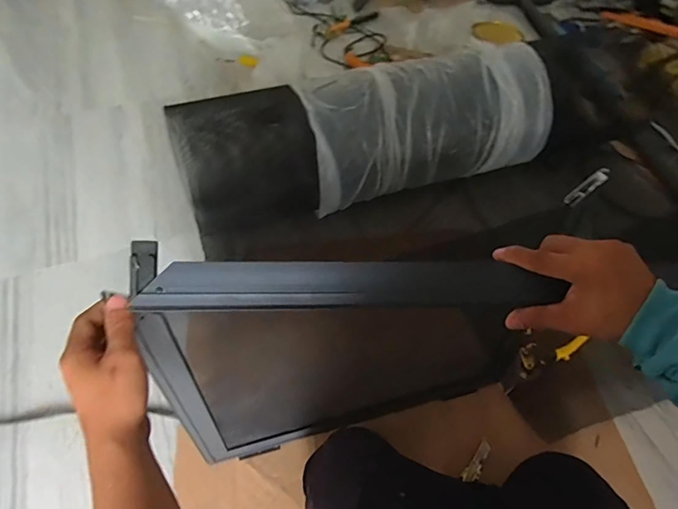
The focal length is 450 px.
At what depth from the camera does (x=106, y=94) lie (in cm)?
148.1

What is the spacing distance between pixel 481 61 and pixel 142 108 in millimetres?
1035

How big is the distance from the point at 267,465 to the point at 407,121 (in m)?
0.78

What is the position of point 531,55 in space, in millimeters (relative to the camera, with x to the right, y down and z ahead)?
(485, -501, 1124)

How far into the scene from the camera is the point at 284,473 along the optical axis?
78.9 cm

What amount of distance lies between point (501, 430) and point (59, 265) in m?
1.05

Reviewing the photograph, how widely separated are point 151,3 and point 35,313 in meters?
1.53

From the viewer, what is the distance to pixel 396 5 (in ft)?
6.64

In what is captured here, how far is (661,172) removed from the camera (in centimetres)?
136.6

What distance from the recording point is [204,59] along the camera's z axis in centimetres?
170.6

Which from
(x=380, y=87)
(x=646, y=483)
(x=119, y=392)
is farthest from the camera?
(x=380, y=87)

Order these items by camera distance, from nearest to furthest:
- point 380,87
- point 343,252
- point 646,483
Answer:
point 646,483, point 380,87, point 343,252

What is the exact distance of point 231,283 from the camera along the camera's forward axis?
39.6 centimetres

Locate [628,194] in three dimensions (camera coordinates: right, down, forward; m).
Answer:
(0.812, -0.168, 1.251)

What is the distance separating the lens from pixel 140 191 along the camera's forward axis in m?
1.21

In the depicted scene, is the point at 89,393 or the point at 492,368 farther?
the point at 492,368

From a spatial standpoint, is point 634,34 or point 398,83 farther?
point 634,34

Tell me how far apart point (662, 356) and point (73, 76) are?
78.57 inches

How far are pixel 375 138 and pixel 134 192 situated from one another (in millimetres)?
671

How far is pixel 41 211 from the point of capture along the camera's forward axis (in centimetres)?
116.7

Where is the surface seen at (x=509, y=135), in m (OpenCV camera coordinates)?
(0.422, -0.293, 1.103)

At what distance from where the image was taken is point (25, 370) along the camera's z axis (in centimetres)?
90.8

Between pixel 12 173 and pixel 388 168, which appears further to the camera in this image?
pixel 12 173
